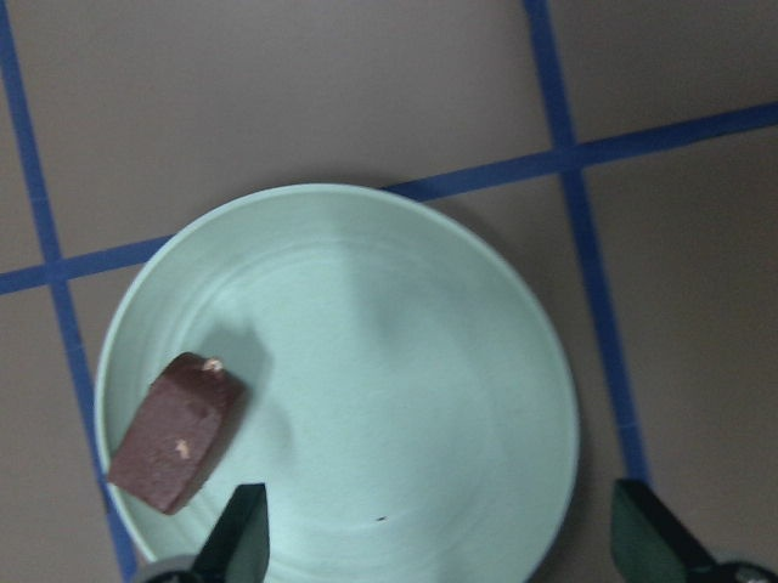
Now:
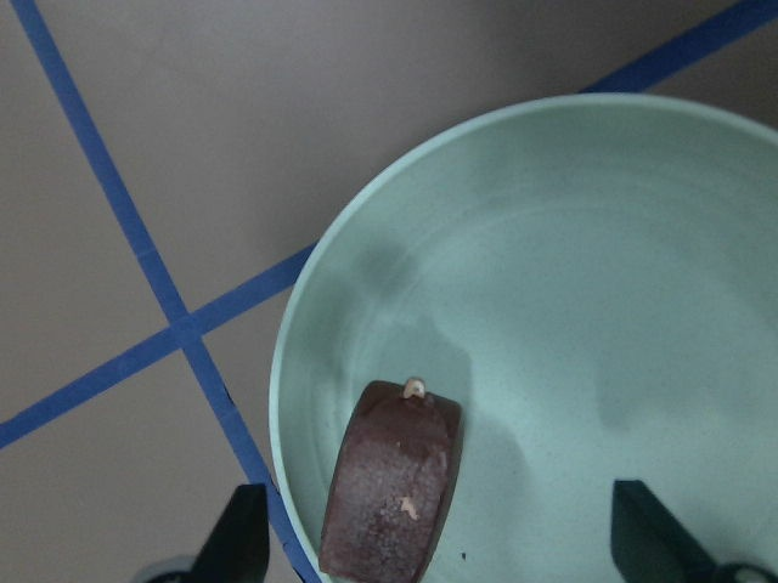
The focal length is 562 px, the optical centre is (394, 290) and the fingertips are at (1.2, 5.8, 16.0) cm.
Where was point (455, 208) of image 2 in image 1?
[288, 240]
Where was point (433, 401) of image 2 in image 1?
[223, 377]
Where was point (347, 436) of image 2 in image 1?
[151, 387]
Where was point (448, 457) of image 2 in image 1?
[221, 420]
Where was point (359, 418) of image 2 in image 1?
[163, 376]
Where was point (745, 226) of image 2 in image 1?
[482, 313]
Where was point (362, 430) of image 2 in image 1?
[163, 385]
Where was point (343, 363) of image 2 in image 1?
[174, 333]
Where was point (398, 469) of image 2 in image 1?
[181, 420]
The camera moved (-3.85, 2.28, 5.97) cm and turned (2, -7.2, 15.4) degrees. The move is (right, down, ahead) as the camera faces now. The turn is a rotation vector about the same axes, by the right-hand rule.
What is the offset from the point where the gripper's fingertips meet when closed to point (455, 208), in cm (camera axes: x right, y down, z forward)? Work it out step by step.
In image 1: (288, 240)
Lens distortion: small
With the camera's turn undone = (288, 240) rotated by (-2, 7.2, -15.4) degrees = (352, 280)
Disparity in x = 352 - 455 = -103 px
Pixels from centre = 352 - 394 = -42 px
Depth = (focal length * move right - pixels from centre * move ahead) / disparity = (562 * (-3.85) - (-42) * 5.97) / (-103) = (-2163.7 - (-250.74)) / (-103) = -1912.96 / (-103) = 18.6 cm
Right of the camera = (x - centre x) * depth / focal length = (455 - 394) * 18.6 / 562 = 2.0 cm
Down from the camera = (y - centre y) * depth / focal length = (208 - 290) * 18.6 / 562 = -2.7 cm
From the fingertips = (right, down, depth) - fingertips = (2.0, -2.7, 18.6) - (1.2, 5.8, 16.0) = (0.8, -8.5, 2.6) cm
Between the fingers? no
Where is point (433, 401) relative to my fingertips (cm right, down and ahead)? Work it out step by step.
In image 1: (223, 377)
Lens distortion: small
With the camera's turn undone = (223, 377) rotated by (-2, 7.2, -15.4) degrees = (327, 427)
Disparity in x = 327 - 433 = -106 px
Pixels from centre = 327 - 394 = -67 px
Depth = (focal length * move right - pixels from centre * move ahead) / disparity = (562 * (-3.85) - (-67) * 5.97) / (-106) = (-2163.7 - (-399.99)) / (-106) = -1763.71 / (-106) = 16.6 cm
Right of the camera = (x - centre x) * depth / focal length = (433 - 394) * 16.6 / 562 = 1.2 cm
Down from the camera = (y - centre y) * depth / focal length = (401 - 290) * 16.6 / 562 = 3.3 cm
From the fingertips = (right, down, depth) - fingertips = (1.2, 3.3, 16.6) - (1.2, 5.8, 16.0) = (0.0, -2.5, 0.6) cm
Between the fingers? no
